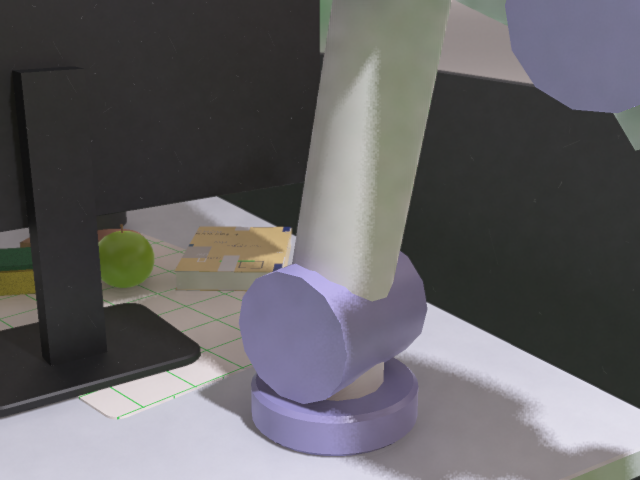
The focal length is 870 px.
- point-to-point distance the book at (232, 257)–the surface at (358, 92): 49.9 centimetres
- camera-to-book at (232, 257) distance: 106.8 centimetres
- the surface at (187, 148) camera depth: 86.6 centimetres
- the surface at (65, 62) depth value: 77.5 centimetres
